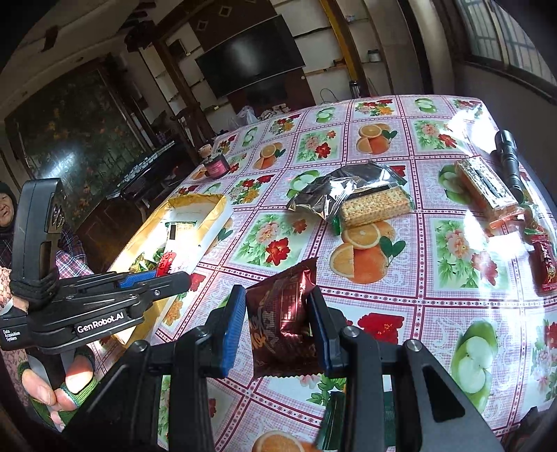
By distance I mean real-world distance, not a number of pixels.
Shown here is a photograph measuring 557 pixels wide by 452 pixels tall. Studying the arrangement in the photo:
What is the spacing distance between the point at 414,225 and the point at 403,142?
18.2 centimetres

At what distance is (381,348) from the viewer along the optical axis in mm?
65

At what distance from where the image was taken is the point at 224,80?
204.0cm

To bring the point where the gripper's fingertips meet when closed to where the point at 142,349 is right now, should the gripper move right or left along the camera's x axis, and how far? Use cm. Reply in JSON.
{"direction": "left", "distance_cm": 5.1}

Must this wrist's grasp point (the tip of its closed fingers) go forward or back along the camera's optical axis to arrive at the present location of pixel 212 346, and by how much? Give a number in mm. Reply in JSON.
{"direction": "back", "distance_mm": 60}

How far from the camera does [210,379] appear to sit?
171 millimetres

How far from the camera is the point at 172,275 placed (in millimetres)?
160

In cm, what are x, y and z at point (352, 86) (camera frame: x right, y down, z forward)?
(73.0, -142.4, 159.3)

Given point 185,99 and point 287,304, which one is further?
point 185,99

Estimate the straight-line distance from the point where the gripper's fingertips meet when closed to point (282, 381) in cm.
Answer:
9.1

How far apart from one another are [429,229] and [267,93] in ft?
8.460

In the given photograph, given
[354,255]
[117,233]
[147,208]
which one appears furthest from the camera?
[117,233]

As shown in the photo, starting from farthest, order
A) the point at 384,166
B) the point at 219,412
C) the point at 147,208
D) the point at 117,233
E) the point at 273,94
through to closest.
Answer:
the point at 117,233, the point at 273,94, the point at 147,208, the point at 384,166, the point at 219,412

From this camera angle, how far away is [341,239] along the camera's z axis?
239 mm

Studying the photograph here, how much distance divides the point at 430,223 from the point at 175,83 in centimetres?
331.1

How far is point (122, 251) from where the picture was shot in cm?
34.9

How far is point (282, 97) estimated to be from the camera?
2.130 metres

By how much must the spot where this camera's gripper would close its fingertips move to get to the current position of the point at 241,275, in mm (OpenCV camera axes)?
(-44, 13, 130)

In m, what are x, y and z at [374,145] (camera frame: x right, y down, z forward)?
(0.174, -0.159, 0.328)

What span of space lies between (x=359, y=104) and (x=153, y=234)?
55.6 centimetres

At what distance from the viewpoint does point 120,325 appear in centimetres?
9.2

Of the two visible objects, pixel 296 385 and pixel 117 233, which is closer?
pixel 296 385

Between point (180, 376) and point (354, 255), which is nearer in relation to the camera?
point (180, 376)

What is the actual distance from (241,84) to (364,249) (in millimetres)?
2615

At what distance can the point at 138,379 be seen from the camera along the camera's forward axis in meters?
0.047

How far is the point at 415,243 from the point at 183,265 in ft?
0.768

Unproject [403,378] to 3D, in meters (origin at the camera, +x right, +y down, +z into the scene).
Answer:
(0.044, 0.049, 0.052)
